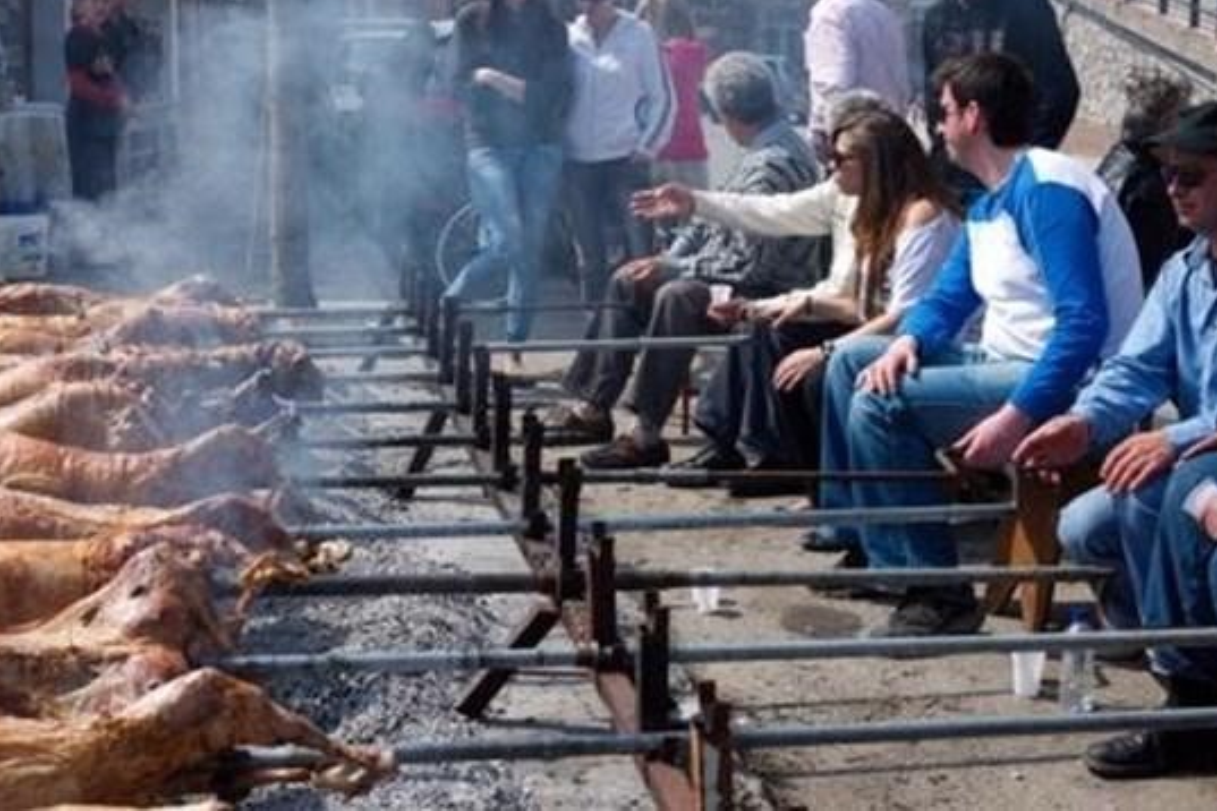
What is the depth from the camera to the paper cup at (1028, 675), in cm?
554.9
